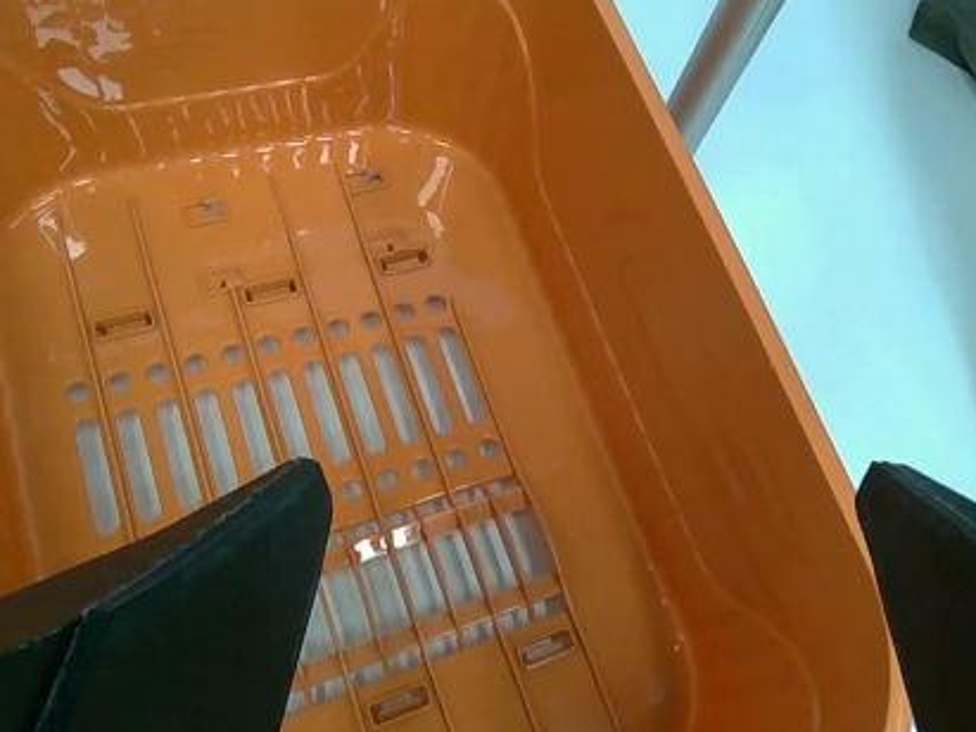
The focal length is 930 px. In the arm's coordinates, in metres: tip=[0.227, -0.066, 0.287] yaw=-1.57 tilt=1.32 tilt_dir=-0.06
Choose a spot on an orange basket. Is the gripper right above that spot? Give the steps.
Orange basket: pixel (625, 55)
Spot straight below the gripper: (458, 682)
Offset right in the image ≈ 0.032 m
Offset up in the image ≈ 0.205 m
Image right, in the arm's axes = (cos(yaw), sin(yaw)) = (cos(-1.57), sin(-1.57)) = (0.001, -1.000)
Image up, in the arm's axes = (-sin(yaw), cos(yaw)) = (1.000, 0.001)
Move = offset right × image right + offset up × image up = 0.032 × (0.001, -1.000) + 0.205 × (1.000, 0.001) = (0.205, -0.032) m
Goal = tip + move = (0.227, -0.066) + (0.205, -0.032) = (0.432, -0.098) m
Length of the move = √(0.205² + (-0.032)²) = 0.207 m
Lined up (within 0.02 m)? 0.207 ≥ 0.02, so no
